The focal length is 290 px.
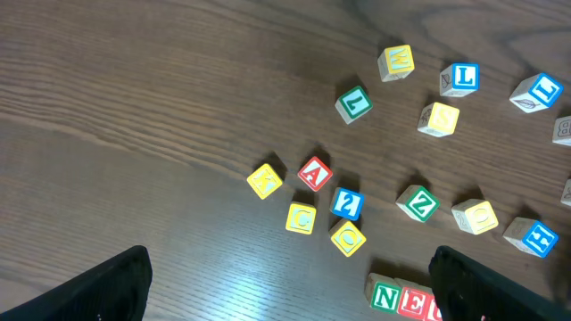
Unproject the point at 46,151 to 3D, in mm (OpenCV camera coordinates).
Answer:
(-307, -12, 365)

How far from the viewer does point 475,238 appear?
0.348 metres

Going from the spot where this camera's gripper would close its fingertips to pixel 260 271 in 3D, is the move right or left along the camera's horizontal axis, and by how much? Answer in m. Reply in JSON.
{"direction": "left", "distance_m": 0.033}

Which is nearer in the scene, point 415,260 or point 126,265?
point 126,265

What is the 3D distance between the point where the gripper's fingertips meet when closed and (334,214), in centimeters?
26.6

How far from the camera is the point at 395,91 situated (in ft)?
1.179

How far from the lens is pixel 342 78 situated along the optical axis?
362 millimetres

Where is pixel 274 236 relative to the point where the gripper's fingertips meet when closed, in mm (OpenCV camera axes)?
(-15, 59, 258)

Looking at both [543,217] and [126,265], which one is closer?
[126,265]

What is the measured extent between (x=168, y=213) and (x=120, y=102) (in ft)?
0.504

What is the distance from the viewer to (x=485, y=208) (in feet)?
1.048

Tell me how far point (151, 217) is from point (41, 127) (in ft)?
0.605

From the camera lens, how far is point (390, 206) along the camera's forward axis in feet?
1.155

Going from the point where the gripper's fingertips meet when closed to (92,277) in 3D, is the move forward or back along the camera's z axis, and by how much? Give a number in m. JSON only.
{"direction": "back", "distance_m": 0.025}

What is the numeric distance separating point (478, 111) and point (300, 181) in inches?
9.35

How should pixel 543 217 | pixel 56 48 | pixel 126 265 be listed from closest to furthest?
pixel 126 265 < pixel 543 217 < pixel 56 48

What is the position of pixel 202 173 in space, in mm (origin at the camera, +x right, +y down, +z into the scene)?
(-105, 16, 359)

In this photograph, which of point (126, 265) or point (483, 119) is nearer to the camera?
point (126, 265)

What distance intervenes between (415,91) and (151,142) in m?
0.336

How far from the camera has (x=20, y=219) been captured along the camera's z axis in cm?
36.1

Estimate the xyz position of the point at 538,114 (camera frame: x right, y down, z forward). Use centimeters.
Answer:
(30.9, -5.7, 35.4)

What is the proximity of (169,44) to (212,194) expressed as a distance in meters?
0.201

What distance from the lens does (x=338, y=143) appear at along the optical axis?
0.358m

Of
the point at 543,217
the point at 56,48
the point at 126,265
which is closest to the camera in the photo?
the point at 126,265

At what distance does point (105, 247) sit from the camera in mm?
357

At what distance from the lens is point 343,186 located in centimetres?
35.5

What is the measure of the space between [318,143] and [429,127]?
0.420 feet
